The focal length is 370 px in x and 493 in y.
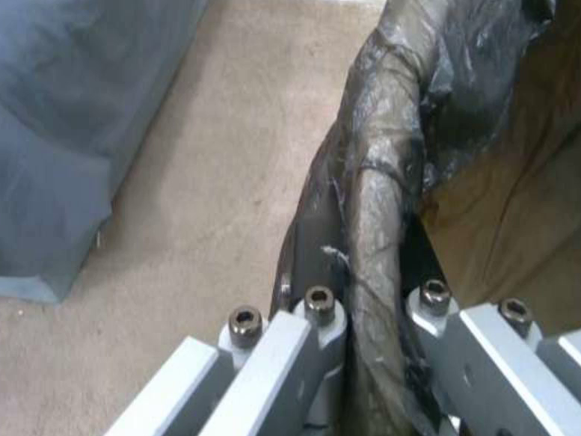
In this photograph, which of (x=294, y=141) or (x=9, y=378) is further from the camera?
(x=294, y=141)

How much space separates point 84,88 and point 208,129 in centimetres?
29.1

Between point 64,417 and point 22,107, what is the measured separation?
305mm

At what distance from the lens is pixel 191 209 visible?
65.9cm

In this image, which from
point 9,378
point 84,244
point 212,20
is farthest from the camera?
point 212,20

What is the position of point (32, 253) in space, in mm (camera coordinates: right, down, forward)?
(-309, 32, 447)

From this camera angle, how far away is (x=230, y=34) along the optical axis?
0.93 m

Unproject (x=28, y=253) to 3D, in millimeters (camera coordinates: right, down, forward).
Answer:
(-313, 32, 444)

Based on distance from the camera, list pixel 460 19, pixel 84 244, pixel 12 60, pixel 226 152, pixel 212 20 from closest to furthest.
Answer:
pixel 460 19 → pixel 12 60 → pixel 84 244 → pixel 226 152 → pixel 212 20

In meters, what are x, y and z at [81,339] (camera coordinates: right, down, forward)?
(-0.307, 0.135, 0.548)

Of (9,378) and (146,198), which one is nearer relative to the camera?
(9,378)

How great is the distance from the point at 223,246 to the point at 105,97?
244 millimetres

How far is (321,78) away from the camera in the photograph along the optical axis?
82.6cm

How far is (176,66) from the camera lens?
2.775 feet

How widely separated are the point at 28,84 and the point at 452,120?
45.2cm

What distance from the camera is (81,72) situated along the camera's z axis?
1.584 feet

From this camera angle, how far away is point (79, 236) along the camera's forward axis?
469 mm

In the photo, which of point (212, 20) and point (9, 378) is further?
point (212, 20)

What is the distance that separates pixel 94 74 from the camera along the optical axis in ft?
1.66

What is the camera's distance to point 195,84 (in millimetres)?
838

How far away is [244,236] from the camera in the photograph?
2.048 feet

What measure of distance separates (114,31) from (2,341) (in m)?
0.38

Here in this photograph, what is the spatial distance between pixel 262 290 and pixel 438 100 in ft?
1.53
